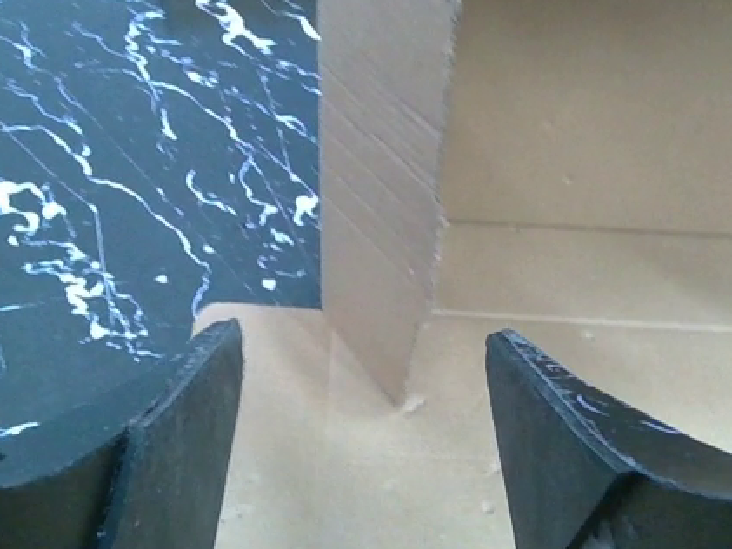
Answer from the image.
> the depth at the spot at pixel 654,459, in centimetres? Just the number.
7.8
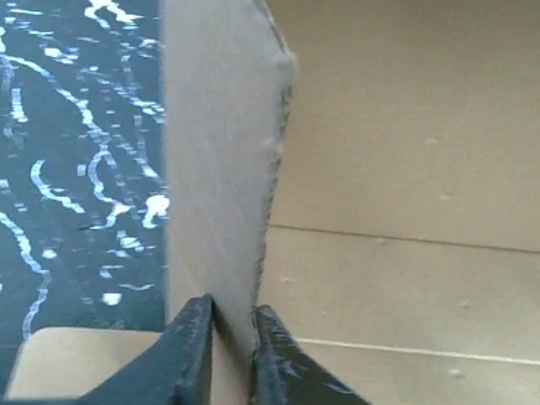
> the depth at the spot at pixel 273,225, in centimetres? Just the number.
27.1
